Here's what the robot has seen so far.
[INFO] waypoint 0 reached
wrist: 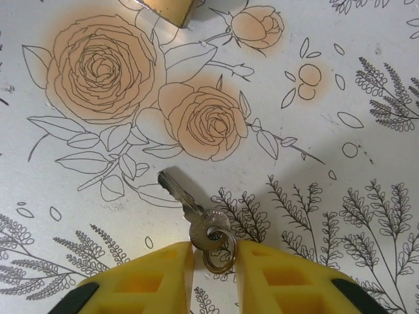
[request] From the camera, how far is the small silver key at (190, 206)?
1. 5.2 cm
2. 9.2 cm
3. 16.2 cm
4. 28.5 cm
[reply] 2.
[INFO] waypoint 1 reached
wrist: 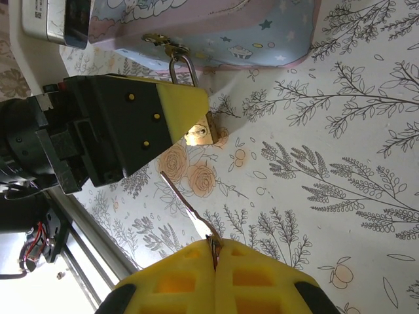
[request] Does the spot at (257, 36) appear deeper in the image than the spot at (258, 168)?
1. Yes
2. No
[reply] 2.
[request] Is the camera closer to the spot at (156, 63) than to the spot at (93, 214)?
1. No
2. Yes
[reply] 2.
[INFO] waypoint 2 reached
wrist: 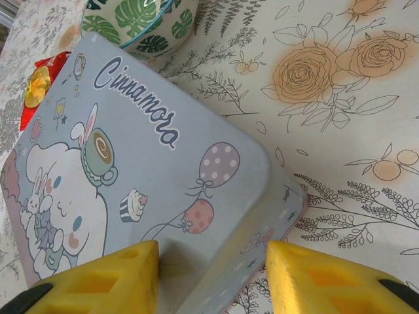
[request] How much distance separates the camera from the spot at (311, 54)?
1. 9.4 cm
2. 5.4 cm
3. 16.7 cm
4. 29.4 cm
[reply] 3.
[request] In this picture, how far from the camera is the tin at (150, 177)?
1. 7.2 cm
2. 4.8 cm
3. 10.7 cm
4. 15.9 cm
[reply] 3.
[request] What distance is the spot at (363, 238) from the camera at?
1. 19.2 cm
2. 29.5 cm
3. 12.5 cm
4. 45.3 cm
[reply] 3.
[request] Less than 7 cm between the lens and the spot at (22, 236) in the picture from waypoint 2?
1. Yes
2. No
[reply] 2.
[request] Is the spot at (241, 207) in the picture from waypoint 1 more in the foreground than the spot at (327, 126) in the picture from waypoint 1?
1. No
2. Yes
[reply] 1.
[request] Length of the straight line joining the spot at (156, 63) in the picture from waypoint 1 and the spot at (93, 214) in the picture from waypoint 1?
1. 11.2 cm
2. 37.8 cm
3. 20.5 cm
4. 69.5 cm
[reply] 3.
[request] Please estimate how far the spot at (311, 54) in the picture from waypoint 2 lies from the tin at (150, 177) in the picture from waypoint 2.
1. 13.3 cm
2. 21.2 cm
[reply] 1.
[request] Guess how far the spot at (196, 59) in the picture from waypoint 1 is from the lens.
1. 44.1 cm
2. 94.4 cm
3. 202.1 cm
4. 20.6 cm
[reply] 4.
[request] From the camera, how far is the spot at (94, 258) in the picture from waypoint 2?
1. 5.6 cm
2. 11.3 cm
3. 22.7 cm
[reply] 2.
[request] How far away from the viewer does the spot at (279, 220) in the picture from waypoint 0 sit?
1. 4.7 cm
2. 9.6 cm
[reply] 2.
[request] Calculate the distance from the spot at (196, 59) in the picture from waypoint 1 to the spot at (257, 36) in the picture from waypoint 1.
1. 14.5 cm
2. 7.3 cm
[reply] 2.
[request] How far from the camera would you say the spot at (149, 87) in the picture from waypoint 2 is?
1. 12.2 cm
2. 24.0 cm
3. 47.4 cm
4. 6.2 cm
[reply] 1.
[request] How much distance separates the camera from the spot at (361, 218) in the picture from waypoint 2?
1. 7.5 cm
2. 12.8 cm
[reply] 2.
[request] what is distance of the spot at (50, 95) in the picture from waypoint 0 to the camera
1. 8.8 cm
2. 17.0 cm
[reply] 1.
